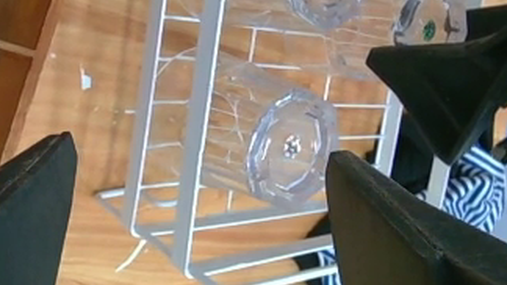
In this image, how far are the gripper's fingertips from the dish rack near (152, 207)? 11.9 inches
